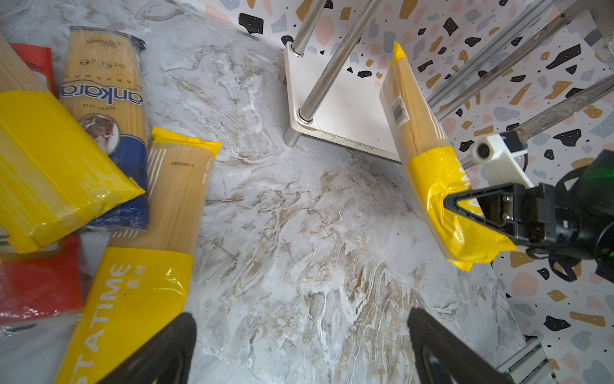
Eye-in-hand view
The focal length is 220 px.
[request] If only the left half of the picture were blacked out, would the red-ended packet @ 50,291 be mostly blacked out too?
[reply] Yes
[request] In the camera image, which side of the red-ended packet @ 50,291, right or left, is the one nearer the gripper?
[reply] Right
